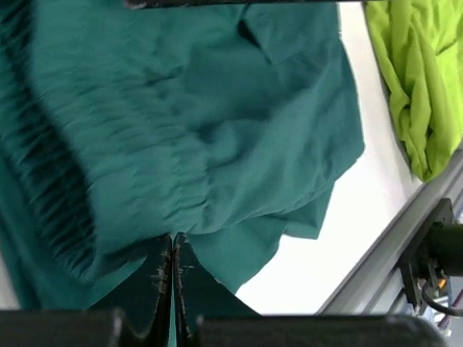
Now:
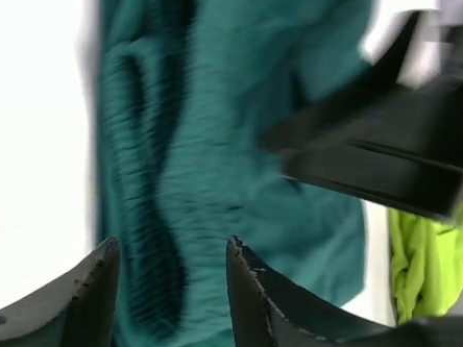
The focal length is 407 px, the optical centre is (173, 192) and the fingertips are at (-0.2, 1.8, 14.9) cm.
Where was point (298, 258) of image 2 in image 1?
[260, 122]
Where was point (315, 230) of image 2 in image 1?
[280, 88]
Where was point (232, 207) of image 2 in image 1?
[155, 80]
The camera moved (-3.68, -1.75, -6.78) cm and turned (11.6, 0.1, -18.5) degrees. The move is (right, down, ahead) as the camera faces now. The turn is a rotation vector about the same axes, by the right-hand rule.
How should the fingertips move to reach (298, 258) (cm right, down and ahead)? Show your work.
Match in image 1: (260, 122)
Lens distortion: small
Without the rotation = (260, 122) rotated by (-11.6, -0.1, 18.5) degrees = (263, 234)
Disparity in x = 263 - 298 = -35 px
Pixels from centre = 263 - 173 = 90 px
Depth = (focal length * move right - pixels from centre * move ahead) / disparity = (407 * (-3.68) - 90 * (-6.78)) / (-35) = (-1497.76 - (-610.2)) / (-35) = -887.56 / (-35) = 25.4 cm
Right of the camera = (x - centre x) * depth / focal length = (298 - 173) * 25.4 / 407 = 7.8 cm
Down from the camera = (y - centre y) * depth / focal length = (258 - 192) * 25.4 / 407 = 4.1 cm
Offset = (right, down, depth) - fingertips = (7.8, 4.1, 25.4) - (-0.2, 1.8, 14.9) = (8.0, 2.3, 10.5) cm
If I closed now, would that point be between the fingertips? no
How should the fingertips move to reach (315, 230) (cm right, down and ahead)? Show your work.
Match in image 1: (280, 88)
Lens distortion: small
Without the rotation = (280, 88) rotated by (-11.6, -0.1, 18.5) degrees = (291, 209)
Disparity in x = 291 - 315 = -24 px
Pixels from centre = 291 - 173 = 118 px
Depth = (focal length * move right - pixels from centre * move ahead) / disparity = (407 * (-3.68) - 118 * (-6.78)) / (-24) = (-1497.76 - (-800.04)) / (-24) = -697.72 / (-24) = 29.1 cm
Right of the camera = (x - centre x) * depth / focal length = (315 - 173) * 29.1 / 407 = 10.2 cm
Down from the camera = (y - centre y) * depth / focal length = (230 - 192) * 29.1 / 407 = 2.7 cm
Offset = (right, down, depth) - fingertips = (10.2, 2.7, 29.1) - (-0.2, 1.8, 14.9) = (10.4, 0.9, 14.2) cm
If I closed now, would that point be between the fingertips? no
